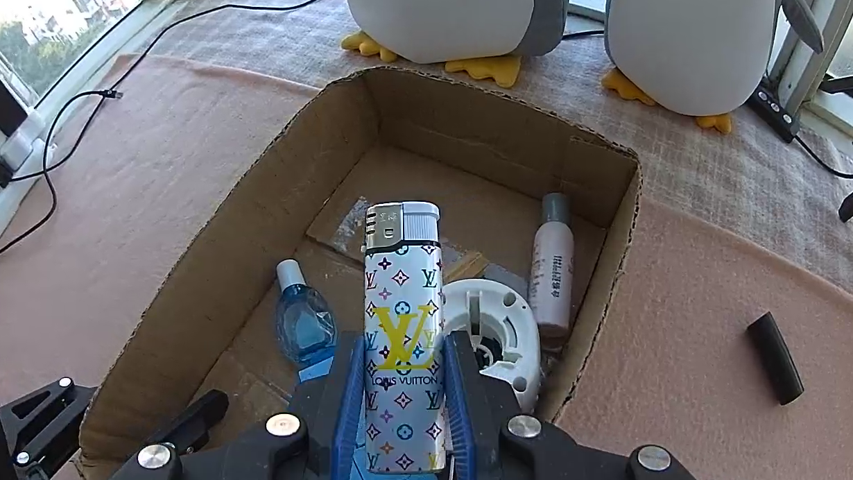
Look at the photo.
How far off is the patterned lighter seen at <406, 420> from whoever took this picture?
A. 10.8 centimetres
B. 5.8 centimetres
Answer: A. 10.8 centimetres
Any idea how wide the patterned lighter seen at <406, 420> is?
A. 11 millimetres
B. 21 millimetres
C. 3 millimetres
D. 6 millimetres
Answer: B. 21 millimetres
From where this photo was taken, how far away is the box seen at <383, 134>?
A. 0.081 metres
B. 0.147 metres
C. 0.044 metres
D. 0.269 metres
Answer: D. 0.269 metres
